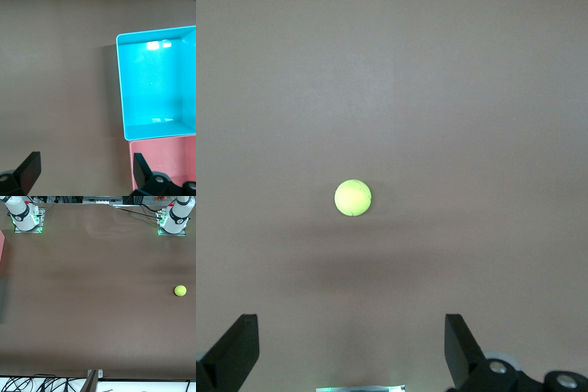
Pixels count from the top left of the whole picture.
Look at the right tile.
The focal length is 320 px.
Operator: Grasp planning: width of the tennis ball @ (352, 197)? Round it.
Robot: 7 cm.
